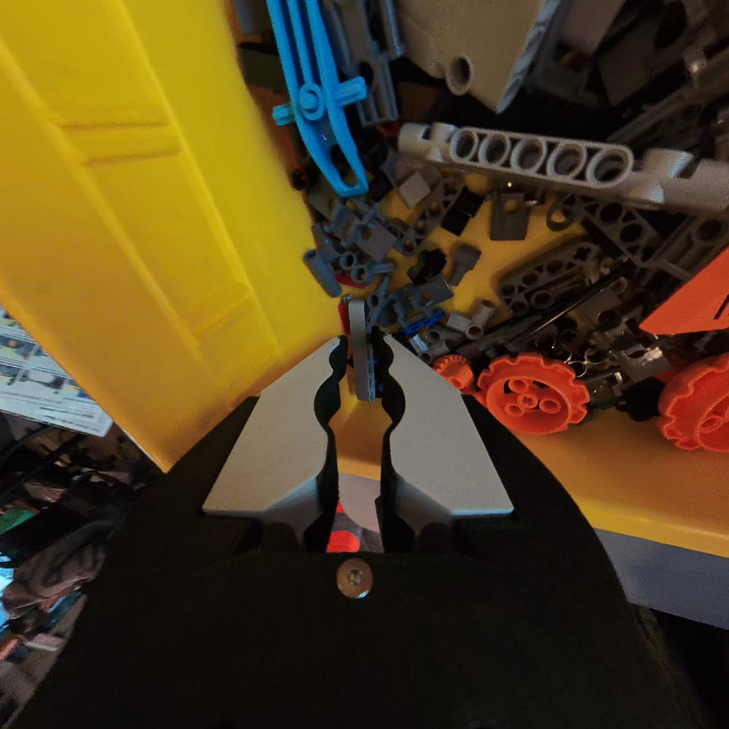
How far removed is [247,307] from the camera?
105mm

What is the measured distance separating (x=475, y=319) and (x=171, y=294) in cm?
10.8

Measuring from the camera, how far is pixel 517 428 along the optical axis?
5.13 inches

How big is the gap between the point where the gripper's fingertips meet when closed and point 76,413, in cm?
103.5

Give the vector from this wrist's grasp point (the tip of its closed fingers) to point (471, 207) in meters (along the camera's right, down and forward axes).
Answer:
(0.037, -0.038, -0.050)

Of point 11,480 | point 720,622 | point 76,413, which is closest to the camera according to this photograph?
point 720,622

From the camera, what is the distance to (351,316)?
0.139 m

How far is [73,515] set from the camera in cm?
220.1

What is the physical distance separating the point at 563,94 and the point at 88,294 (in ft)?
0.396

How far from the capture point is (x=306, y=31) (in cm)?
7.5

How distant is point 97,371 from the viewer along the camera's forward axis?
0.072 meters

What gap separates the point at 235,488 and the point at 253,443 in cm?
1.3

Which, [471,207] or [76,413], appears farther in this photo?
[76,413]

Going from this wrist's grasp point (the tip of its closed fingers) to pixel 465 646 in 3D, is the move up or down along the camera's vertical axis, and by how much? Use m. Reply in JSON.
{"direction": "down", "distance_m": 0.054}

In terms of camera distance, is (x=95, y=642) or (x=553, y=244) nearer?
(x=95, y=642)

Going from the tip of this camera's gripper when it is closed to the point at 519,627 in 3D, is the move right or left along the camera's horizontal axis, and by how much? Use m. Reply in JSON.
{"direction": "right", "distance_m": 0.023}

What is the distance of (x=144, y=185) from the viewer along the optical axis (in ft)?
0.247

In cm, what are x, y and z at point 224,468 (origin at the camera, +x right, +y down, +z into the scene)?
(-3.3, 2.5, 7.3)

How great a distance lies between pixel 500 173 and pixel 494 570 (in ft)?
0.288

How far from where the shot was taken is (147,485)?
8.949ft

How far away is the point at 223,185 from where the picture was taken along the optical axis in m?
0.092

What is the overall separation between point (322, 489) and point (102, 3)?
11.5 centimetres

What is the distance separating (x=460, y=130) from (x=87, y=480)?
11.628ft

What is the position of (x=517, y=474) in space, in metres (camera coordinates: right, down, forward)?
(0.036, 0.026, 0.071)

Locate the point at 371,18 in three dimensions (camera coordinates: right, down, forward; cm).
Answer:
(0.2, -8.3, 7.3)

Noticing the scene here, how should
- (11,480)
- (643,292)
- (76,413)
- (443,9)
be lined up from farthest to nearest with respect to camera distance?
(11,480) → (76,413) → (643,292) → (443,9)
